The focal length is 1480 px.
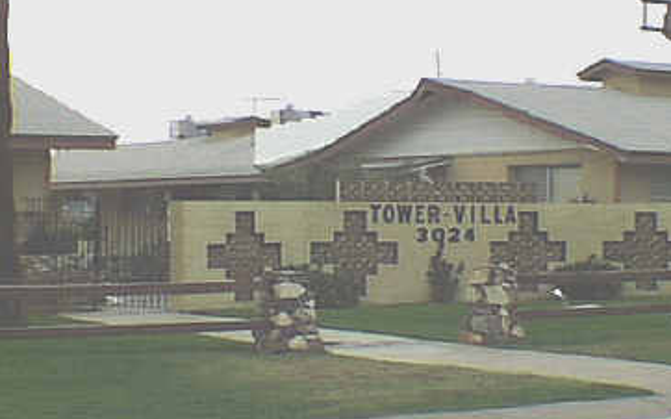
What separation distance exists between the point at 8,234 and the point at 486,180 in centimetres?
1522

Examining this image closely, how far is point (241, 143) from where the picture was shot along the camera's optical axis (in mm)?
42879

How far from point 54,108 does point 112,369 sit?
14447 mm

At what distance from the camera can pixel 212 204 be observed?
917 inches

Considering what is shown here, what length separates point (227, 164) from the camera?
38.4 m

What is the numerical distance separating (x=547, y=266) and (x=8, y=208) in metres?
11.3

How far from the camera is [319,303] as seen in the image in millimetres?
23788

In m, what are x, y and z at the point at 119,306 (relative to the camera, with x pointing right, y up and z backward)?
(-3.53, -1.59, -24.46)

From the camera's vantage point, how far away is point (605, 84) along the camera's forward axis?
36275 millimetres

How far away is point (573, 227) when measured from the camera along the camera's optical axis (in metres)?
26.9

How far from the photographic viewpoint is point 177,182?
37.5 m

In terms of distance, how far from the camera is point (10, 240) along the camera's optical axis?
18459 millimetres

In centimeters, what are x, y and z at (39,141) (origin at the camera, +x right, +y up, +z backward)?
(-511, 117, -2588)

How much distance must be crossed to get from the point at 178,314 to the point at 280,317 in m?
6.74

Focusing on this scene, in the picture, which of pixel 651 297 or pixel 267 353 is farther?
pixel 651 297

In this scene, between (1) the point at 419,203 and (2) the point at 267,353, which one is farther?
(1) the point at 419,203

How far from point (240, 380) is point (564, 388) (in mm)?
2970

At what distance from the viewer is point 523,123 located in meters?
30.7

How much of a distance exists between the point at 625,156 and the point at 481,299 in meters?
10.9

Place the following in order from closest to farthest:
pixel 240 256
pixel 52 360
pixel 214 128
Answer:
pixel 52 360, pixel 240 256, pixel 214 128

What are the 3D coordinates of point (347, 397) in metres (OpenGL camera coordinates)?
(0.10, -1.61, -12.78)

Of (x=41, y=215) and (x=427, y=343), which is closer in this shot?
(x=427, y=343)

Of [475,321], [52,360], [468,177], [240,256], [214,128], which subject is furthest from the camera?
[214,128]
